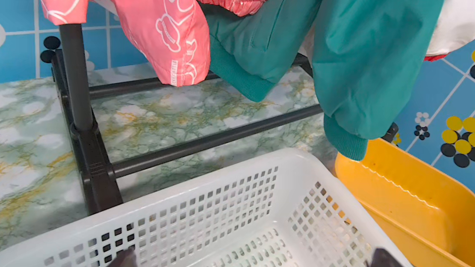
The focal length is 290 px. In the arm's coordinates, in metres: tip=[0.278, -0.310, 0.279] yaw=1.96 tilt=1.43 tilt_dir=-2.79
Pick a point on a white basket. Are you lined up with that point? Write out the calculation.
White basket: pixel (224, 172)
Spot straight below the gripper: below the image
Offset right in the image ≈ 0.013 m
Offset up in the image ≈ 0.172 m
Image right, in the arm's axes = (cos(yaw), sin(yaw)) = (cos(1.96), sin(1.96)) = (-0.379, 0.925)
Image up, in the arm's axes = (-sin(yaw), cos(yaw)) = (-0.925, -0.379)
Move = offset right × image right + offset up × image up = 0.013 × (-0.379, 0.925) + 0.172 × (-0.925, -0.379) = (-0.164, -0.053) m
Target = tip + move = (0.278, -0.310) + (-0.164, -0.053) = (0.114, -0.363) m
Length of the move = √((-0.164)² + (-0.053)²) = 0.172 m
Lined up (within 0.02 m)? 0.172 ≥ 0.02, so no
